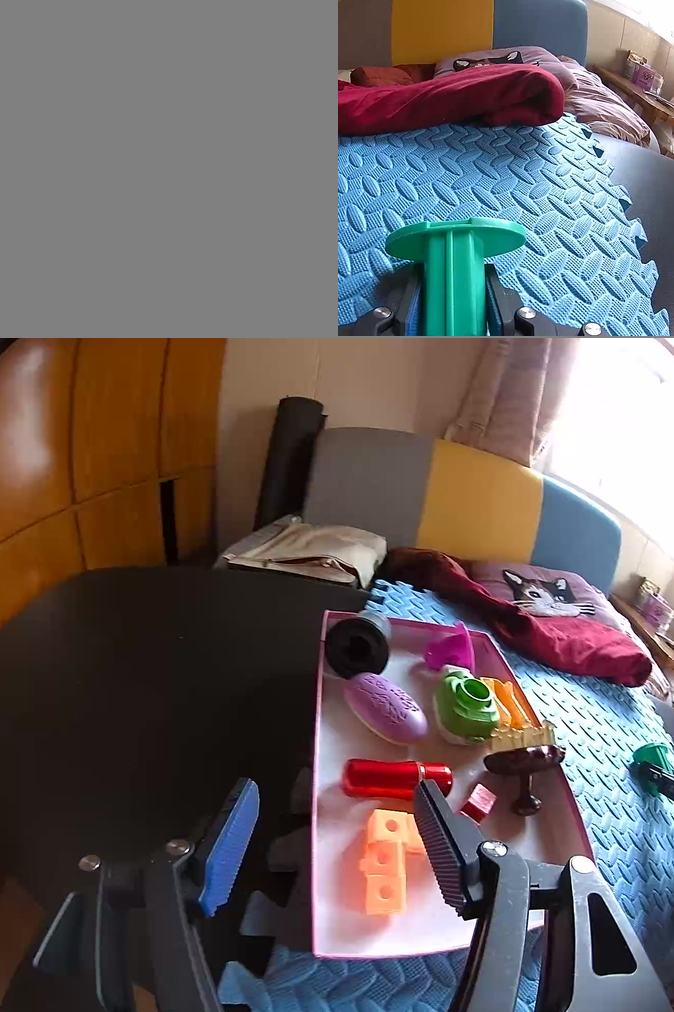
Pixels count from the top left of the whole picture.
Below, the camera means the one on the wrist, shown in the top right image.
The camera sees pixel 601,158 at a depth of 0.27 metres.
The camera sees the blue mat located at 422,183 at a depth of 0.17 metres.
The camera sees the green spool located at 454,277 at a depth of 0.08 metres.
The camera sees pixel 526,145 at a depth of 0.24 metres.
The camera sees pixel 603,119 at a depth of 0.42 metres.
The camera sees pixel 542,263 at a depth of 0.14 metres.
